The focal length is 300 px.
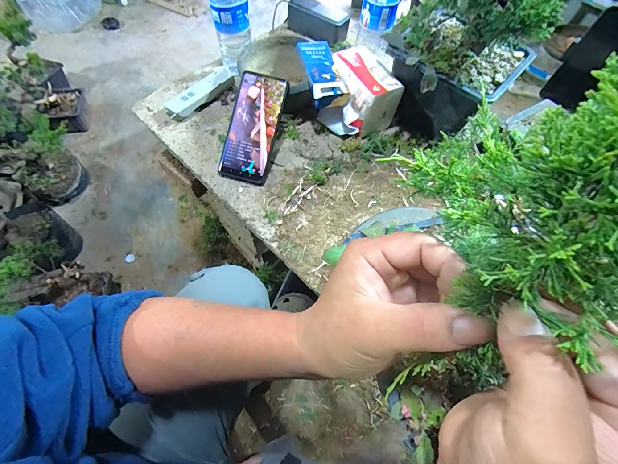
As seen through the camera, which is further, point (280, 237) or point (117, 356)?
point (280, 237)

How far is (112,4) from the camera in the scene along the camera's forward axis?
1578 millimetres

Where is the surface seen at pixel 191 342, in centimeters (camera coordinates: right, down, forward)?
(-9.7, 9.2, 24.7)

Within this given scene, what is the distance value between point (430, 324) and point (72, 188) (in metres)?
1.407

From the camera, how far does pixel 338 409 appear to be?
908 mm

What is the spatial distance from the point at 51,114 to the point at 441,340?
174.2 cm

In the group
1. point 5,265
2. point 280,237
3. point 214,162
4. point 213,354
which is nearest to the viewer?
point 213,354

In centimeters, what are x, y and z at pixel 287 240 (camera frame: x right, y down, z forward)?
(-3.1, 1.2, 43.2)

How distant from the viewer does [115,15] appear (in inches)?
62.27

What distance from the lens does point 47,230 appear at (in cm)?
103.7

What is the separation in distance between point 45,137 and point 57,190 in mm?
206

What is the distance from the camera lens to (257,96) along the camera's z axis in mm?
467

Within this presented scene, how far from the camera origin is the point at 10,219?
101.6cm

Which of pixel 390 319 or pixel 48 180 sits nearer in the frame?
pixel 390 319

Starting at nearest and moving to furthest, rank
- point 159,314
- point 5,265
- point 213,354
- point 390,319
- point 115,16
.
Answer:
point 390,319 < point 213,354 < point 159,314 < point 5,265 < point 115,16

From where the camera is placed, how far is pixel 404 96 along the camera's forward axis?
0.484 metres

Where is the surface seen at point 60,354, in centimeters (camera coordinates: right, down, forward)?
(-19.1, 9.4, 22.9)

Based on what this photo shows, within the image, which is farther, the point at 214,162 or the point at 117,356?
the point at 214,162

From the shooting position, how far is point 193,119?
0.530 m

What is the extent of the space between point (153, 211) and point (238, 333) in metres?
1.131

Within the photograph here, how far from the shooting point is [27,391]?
207 mm

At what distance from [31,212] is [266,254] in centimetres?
85.1

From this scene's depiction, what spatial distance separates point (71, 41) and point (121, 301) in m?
1.973
